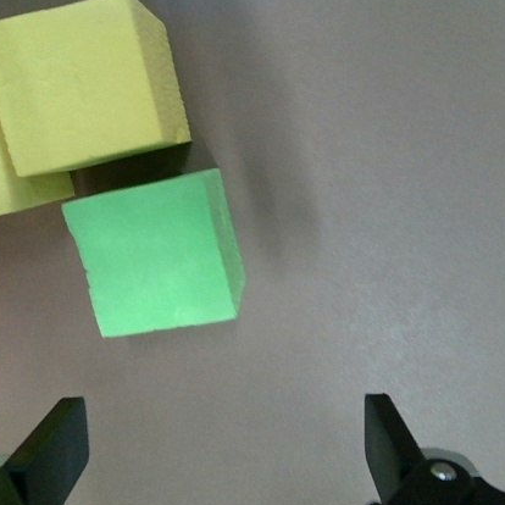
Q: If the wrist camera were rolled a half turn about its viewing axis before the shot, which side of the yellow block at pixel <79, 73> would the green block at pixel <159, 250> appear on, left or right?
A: left
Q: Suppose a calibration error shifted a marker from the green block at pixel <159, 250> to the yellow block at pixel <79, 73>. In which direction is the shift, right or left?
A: left
